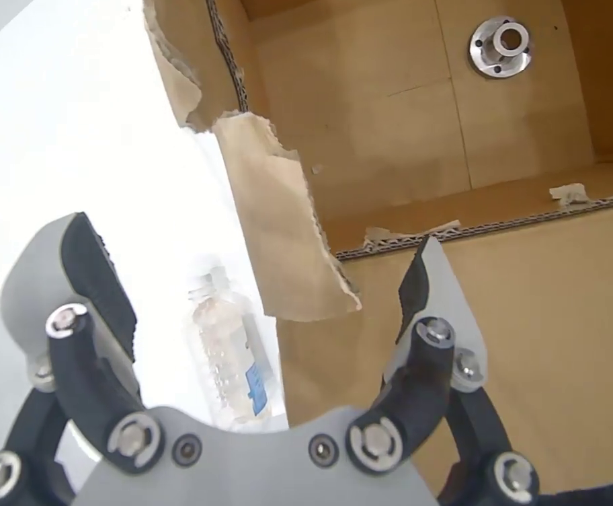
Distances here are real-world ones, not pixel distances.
The estimated distance from pixel column 481, row 94 to pixel column 147, row 339 is 46 cm.
The estimated distance from pixel column 270, row 9 to pixel column 39, row 340 is 34 cm.
The estimated distance from pixel column 415, row 381 to pixel column 244, row 316 is 31 cm.
Of pixel column 244, row 316 and pixel column 39, row 340, the one sitting further away is pixel column 244, row 316.
In this photo, of pixel column 270, row 9 and pixel column 147, row 339, the one closer to the camera is pixel column 270, row 9.
Relative to the camera, pixel column 415, row 381 sits at a depth of 8 cm.
